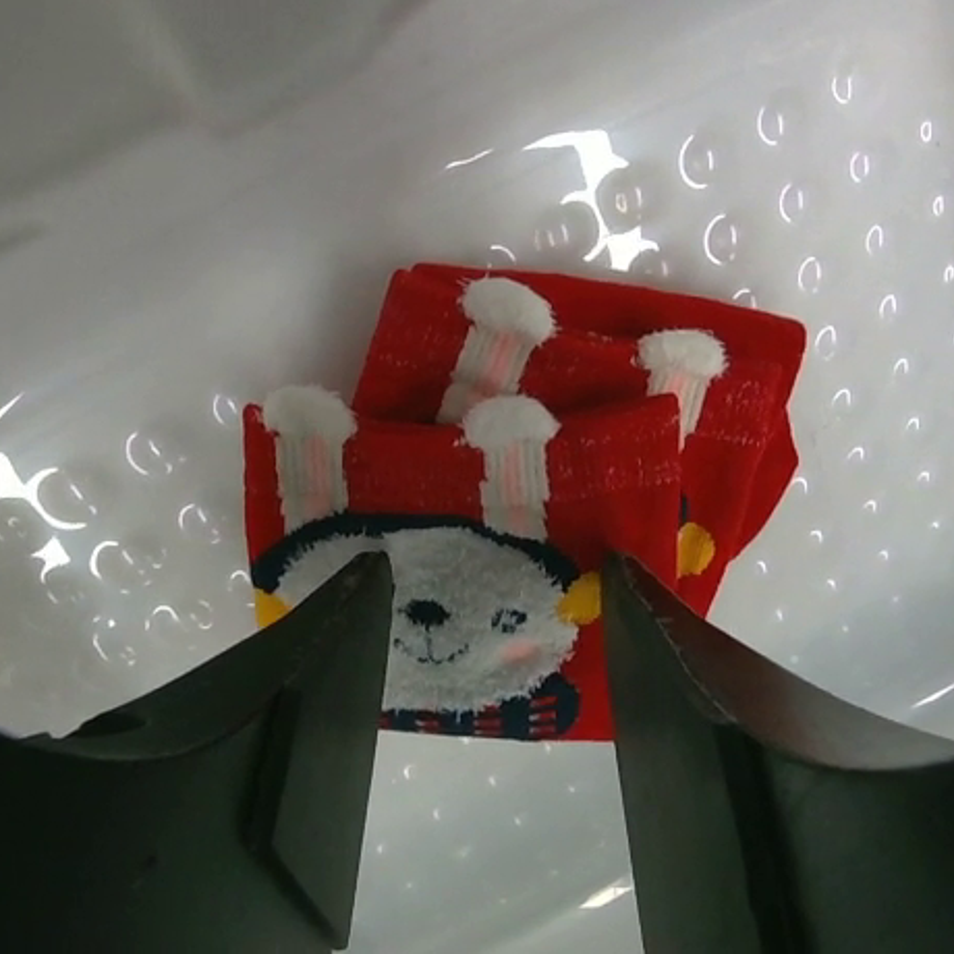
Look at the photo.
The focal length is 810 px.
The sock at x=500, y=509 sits 1.3 centimeters from the gripper's fingertips.
